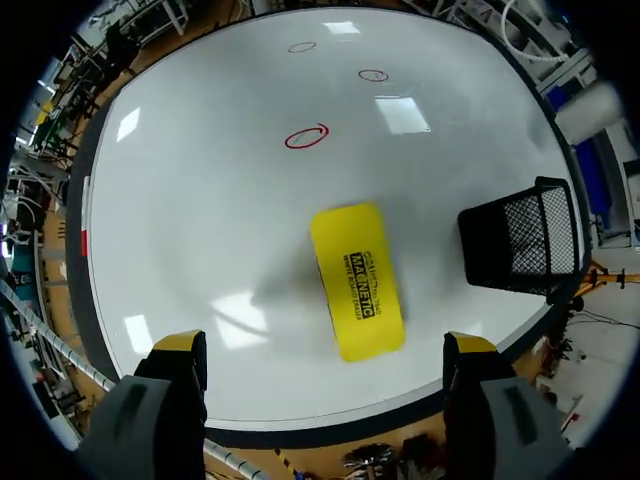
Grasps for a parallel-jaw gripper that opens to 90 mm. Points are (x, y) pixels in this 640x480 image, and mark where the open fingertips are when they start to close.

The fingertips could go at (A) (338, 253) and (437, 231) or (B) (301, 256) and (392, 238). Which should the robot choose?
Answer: B

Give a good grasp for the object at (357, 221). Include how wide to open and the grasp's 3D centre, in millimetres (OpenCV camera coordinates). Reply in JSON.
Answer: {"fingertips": [[311, 294], [399, 271]], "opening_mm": 71, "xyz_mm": [24, 30, 159]}

